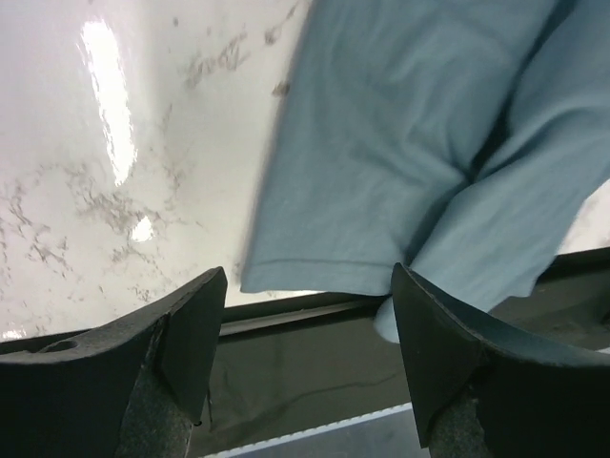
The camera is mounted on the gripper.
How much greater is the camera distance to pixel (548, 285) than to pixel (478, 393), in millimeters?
270 mm
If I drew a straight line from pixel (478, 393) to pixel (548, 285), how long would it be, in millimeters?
329 mm
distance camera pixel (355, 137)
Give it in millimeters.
224 mm
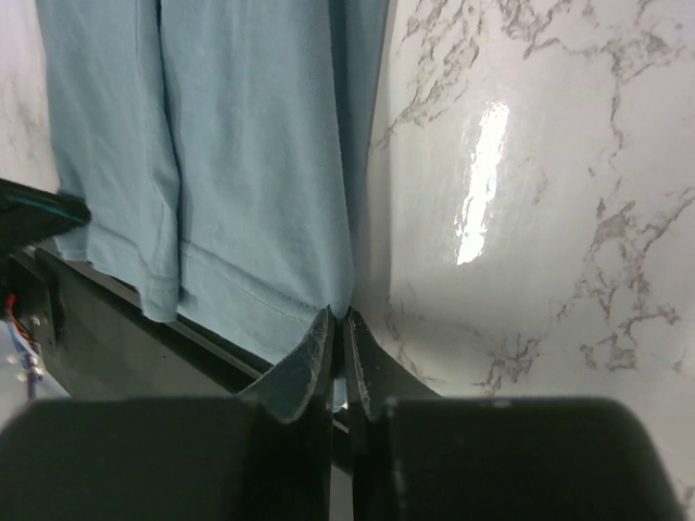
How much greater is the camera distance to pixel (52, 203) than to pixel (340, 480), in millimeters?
76 mm
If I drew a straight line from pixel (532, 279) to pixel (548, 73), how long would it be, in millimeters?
51 mm
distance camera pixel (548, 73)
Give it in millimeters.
100 mm
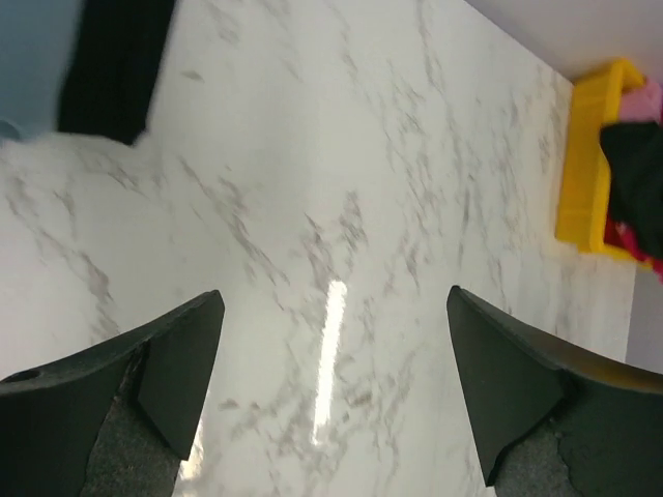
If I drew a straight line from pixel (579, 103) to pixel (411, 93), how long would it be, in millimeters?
310 mm
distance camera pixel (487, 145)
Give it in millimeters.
446 mm
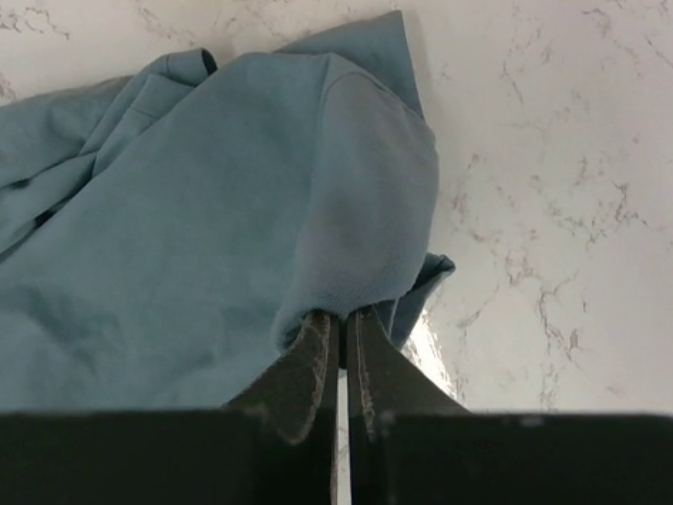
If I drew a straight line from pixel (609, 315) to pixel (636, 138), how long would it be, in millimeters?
111 mm
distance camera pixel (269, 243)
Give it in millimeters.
321 mm
